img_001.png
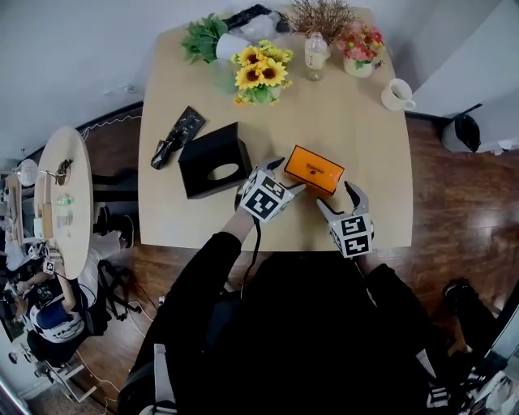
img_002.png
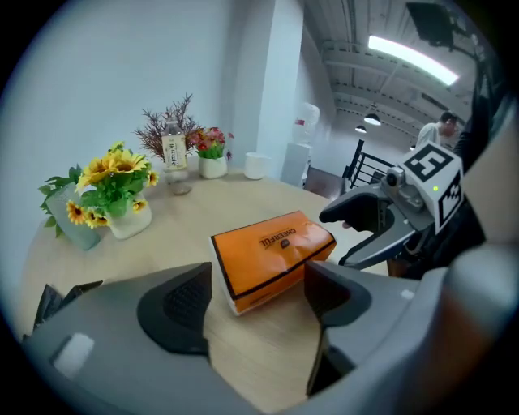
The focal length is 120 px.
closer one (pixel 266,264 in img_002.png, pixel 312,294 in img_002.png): Pixel 312,294 in img_002.png
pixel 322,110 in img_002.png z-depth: 251.4 centimeters
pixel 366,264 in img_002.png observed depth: 9.9 centimeters
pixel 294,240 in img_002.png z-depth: 14.2 centimeters
